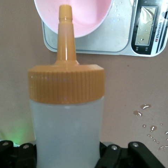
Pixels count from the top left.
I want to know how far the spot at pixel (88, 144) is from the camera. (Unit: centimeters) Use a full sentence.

The z-distance from the camera to the spot at pixel (88, 144) is 8.3 cm.

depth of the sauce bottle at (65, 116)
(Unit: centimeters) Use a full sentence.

The sauce bottle at (65, 116) has a depth from the camera of 7.1 cm.

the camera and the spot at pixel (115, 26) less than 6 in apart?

No.

